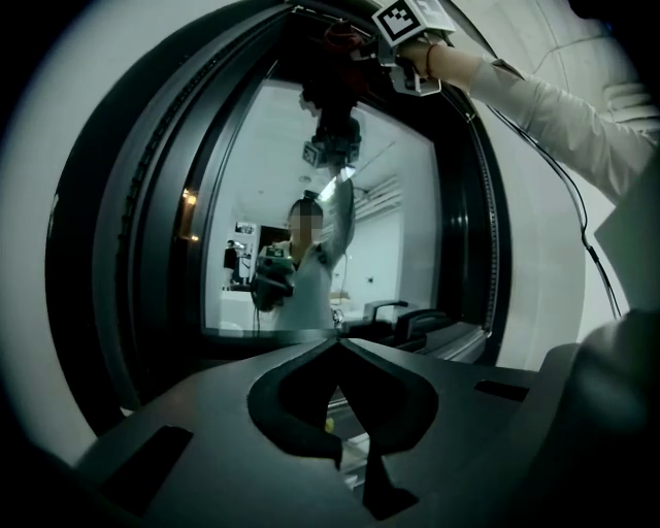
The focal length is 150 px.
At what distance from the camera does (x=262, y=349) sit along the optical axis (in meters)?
0.197

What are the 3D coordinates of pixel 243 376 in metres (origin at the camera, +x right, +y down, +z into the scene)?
(-0.038, 0.050, 0.053)

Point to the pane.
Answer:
(382, 217)

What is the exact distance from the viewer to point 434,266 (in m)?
0.512

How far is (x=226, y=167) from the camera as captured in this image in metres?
0.248

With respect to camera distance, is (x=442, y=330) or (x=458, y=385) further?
(x=442, y=330)

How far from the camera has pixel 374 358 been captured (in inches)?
2.90

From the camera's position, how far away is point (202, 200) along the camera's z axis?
0.617 feet

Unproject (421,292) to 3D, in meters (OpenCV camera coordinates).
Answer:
(0.354, 0.120, 0.569)

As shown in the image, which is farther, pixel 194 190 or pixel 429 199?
pixel 429 199

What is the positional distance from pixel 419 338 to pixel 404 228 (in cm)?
59.3

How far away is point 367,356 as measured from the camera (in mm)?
77

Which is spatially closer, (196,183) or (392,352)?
(392,352)

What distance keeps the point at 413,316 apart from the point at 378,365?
0.195 meters

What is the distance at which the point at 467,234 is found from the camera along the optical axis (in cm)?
39.3

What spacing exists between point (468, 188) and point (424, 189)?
0.691 feet

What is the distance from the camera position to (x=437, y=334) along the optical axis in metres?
0.288

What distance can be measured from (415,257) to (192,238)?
2.338 feet
